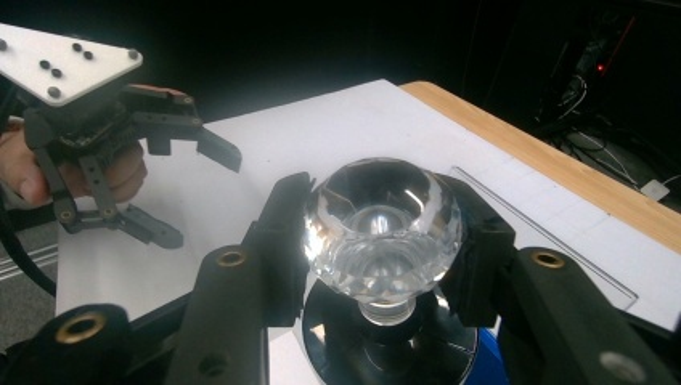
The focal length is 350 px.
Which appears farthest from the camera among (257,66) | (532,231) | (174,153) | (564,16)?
(564,16)

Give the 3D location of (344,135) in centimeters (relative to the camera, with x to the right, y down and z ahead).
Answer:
(0.6, -7.7, 47.5)

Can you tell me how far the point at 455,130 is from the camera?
489 mm

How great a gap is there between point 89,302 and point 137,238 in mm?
100

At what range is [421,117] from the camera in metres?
0.514

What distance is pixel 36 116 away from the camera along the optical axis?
0.225m

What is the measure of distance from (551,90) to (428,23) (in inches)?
29.27

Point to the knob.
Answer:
(383, 218)

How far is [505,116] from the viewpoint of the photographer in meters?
1.535

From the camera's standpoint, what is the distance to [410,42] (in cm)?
130.7

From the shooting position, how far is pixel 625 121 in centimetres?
165.7

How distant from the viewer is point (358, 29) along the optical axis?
106.5 centimetres

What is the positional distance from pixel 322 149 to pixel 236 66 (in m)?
0.446

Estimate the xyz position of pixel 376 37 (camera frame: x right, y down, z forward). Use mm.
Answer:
(122, -512, 1152)

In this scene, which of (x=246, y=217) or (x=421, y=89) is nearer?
(x=246, y=217)

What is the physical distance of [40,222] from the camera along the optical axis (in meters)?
1.214

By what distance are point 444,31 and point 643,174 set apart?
1113 millimetres

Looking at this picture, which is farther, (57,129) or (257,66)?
(257,66)
